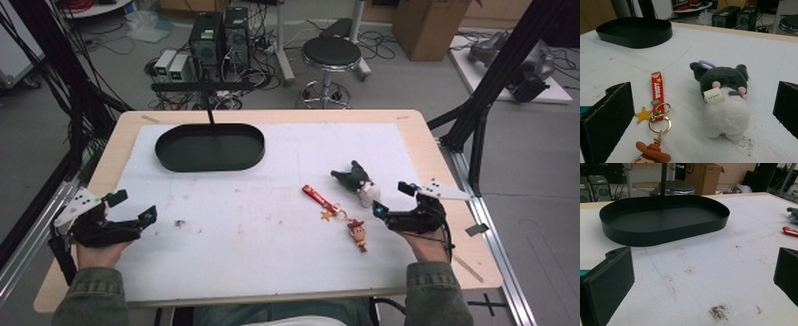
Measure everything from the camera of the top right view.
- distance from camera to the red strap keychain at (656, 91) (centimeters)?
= 24.6
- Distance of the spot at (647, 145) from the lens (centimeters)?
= 18.2
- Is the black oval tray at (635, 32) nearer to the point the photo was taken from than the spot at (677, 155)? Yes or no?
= No
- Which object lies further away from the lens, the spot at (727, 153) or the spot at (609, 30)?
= spot at (609, 30)
